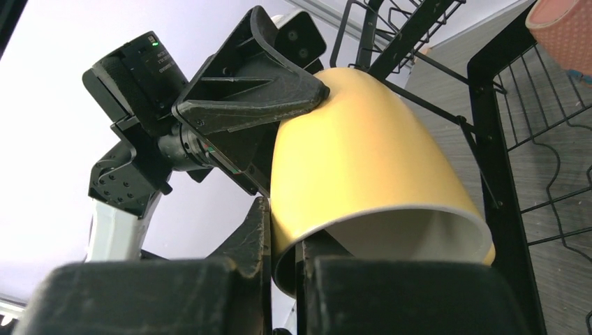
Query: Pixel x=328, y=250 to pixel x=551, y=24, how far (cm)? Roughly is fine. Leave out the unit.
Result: 31
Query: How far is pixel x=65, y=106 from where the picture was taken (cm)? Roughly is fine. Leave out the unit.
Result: 71
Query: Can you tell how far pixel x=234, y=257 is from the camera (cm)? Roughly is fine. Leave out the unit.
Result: 8
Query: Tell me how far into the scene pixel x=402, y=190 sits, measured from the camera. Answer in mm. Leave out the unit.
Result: 90
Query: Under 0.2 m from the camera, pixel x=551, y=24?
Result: No.
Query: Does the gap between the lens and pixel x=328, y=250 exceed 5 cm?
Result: Yes.
